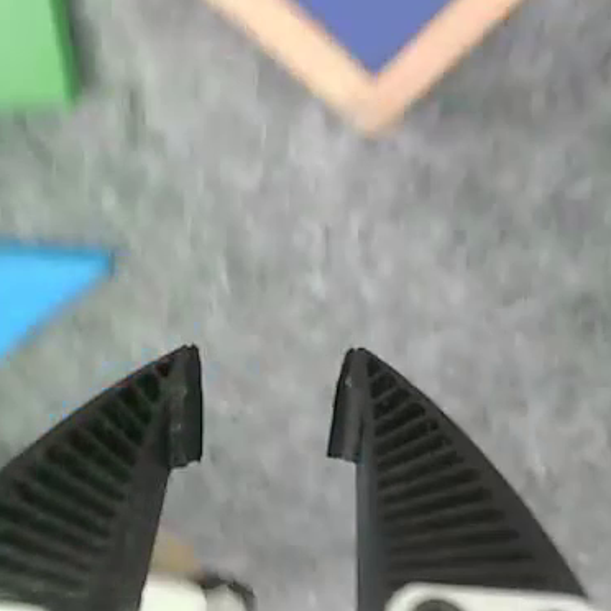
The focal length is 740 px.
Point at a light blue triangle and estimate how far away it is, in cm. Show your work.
Pixel: (25, 281)
Edge pixels: (0, 241), (56, 313)
Size in the image = √((56 − 0)² + (313 − 241)²) = 91 px
Real size ≈ 2.4 cm
Distance from the camera = focal length × real size ÷ size in the image = 740 × 2.4 ÷ 91 = 19.5 cm
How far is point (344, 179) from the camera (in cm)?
18.3
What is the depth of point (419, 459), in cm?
10.2
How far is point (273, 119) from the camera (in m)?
0.176
